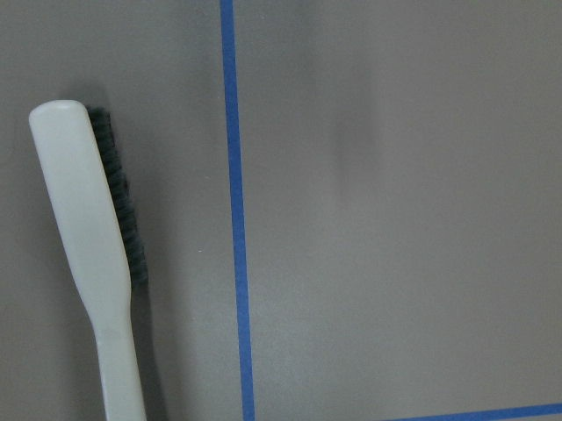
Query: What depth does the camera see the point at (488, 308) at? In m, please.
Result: 0.352 m
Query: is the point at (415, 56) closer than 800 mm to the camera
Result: yes
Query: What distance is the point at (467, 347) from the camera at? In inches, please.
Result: 13.9 in
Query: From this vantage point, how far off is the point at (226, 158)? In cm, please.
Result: 32.6 cm
